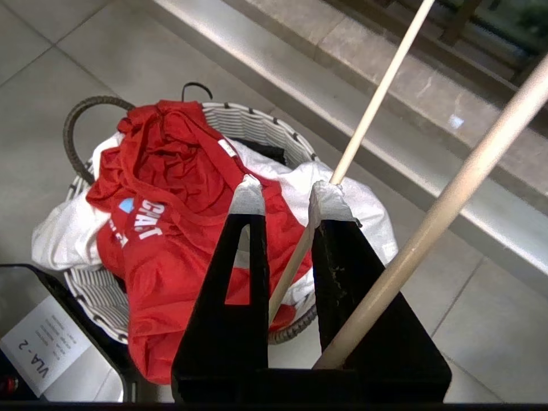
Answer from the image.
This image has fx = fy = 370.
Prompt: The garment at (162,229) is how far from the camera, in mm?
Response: 434mm.

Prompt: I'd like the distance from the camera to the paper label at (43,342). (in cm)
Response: 51.0cm.

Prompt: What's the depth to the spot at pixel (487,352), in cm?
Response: 75.4cm.

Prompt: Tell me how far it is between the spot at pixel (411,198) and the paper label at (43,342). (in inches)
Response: 29.1in.

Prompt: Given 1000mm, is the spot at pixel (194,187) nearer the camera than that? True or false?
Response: True.

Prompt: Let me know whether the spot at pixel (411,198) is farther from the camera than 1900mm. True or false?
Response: False.

